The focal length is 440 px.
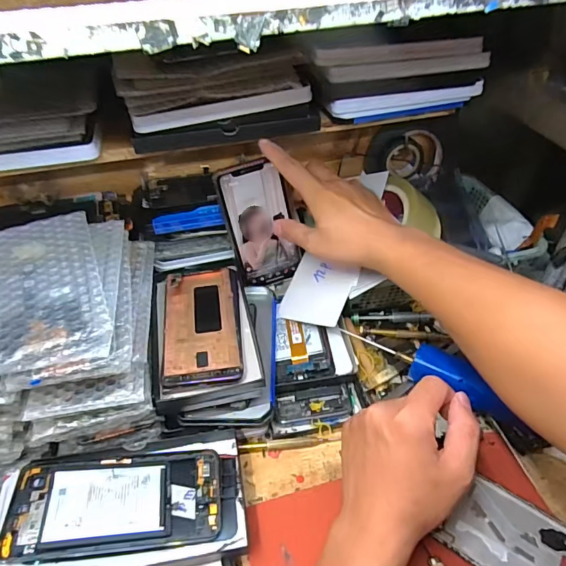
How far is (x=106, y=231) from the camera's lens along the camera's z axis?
1.418ft

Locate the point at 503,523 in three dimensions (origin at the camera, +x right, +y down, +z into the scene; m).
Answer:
(0.183, 0.200, 0.369)

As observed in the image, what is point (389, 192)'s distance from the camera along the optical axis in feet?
1.753

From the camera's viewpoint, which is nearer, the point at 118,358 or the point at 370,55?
the point at 118,358

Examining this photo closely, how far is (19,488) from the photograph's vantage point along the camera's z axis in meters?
0.361

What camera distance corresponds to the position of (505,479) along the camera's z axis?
39.9cm

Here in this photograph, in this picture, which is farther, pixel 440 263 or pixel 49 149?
pixel 49 149

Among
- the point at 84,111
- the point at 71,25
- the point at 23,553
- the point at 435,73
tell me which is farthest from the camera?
the point at 435,73

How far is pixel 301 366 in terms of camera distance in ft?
1.503

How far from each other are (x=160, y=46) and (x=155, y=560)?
1.157 ft

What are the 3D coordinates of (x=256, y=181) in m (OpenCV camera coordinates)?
(-0.029, -0.109, 0.480)

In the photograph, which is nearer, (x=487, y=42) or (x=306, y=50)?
(x=306, y=50)

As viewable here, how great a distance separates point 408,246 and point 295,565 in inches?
10.89

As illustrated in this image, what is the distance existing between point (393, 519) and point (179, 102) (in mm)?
389

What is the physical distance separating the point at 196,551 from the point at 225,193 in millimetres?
332

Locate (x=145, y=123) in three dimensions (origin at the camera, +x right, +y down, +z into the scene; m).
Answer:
(-0.129, -0.150, 0.417)

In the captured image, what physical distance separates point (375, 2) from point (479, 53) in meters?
0.296

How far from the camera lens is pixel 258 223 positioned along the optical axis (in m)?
0.503

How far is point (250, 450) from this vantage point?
42.9cm

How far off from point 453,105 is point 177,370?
16.53 inches

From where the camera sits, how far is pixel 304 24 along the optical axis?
22.8cm

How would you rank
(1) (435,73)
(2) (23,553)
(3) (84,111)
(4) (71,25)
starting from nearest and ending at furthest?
(4) (71,25)
(2) (23,553)
(3) (84,111)
(1) (435,73)

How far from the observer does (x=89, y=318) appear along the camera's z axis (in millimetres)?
343
